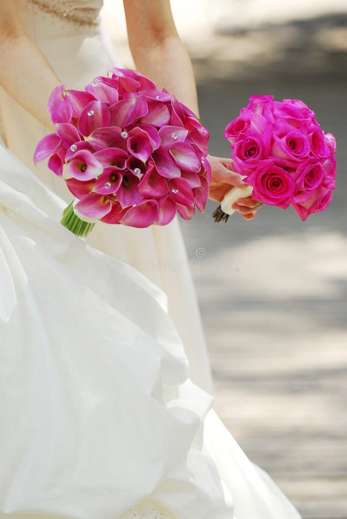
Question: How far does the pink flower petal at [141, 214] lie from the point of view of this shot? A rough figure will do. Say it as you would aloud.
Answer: one hundred seventy centimetres

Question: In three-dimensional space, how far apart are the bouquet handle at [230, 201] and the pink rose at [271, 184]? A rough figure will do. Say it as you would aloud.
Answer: sixteen centimetres

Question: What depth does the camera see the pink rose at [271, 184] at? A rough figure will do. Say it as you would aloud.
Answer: one hundred eighty-two centimetres

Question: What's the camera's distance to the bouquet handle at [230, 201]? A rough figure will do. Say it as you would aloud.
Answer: one hundred ninety-seven centimetres

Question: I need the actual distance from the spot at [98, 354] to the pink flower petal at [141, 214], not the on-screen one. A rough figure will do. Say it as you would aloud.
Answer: twenty-one centimetres

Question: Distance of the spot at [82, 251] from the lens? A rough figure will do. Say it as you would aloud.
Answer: one hundred eighty-six centimetres

